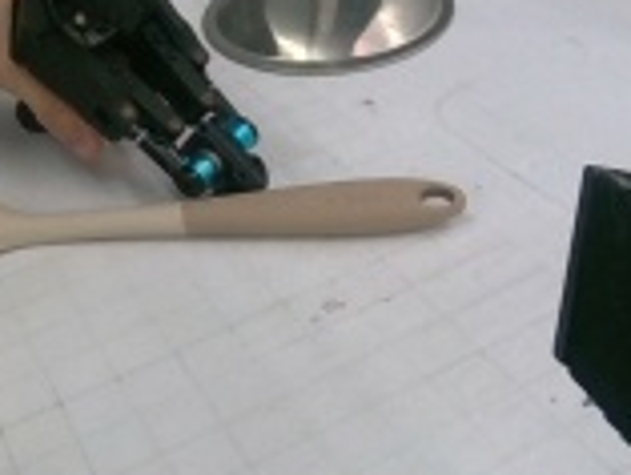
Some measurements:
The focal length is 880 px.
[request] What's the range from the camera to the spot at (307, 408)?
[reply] The spot at (307, 408) sits about 31.4 cm away.
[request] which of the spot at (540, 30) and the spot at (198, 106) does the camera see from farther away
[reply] The spot at (540, 30) is farther.
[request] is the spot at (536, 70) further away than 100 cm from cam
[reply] no
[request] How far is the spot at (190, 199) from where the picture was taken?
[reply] The spot at (190, 199) sits about 38.7 cm away.
